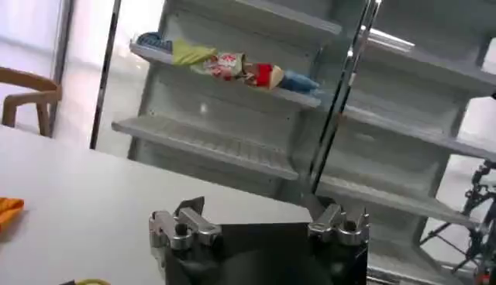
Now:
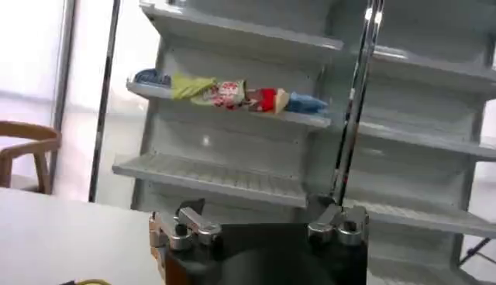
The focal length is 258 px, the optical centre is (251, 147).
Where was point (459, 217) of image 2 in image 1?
[427, 202]
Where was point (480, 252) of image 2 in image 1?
[439, 234]
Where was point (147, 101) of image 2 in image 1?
[148, 63]
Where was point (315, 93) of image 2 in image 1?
[311, 72]
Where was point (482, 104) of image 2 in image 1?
[466, 101]
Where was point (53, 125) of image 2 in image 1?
[54, 77]
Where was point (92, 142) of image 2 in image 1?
[95, 98]
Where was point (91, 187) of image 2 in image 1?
[92, 139]
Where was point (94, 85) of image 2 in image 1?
[97, 41]
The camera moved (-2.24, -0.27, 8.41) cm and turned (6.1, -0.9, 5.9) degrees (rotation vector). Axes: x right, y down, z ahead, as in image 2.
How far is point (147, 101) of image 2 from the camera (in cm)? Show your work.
Same point in image 1: (148, 63)
Lens distortion: small
Corrected for the turn = (148, 63) rotated by (-6.1, 0.9, -5.9) degrees = (149, 103)
Disparity in x = 149 - 147 = 2 px, too small to triangulate
Depth by eye ≈ 140.6 cm
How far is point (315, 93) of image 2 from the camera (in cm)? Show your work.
Same point in image 1: (311, 72)
Lens distortion: small
Corrected for the turn = (311, 72) rotated by (-6.1, 0.9, -5.9) degrees = (307, 95)
Disparity in x = 307 - 315 = -8 px, too small to triangulate
Depth by eye ≈ 143.0 cm
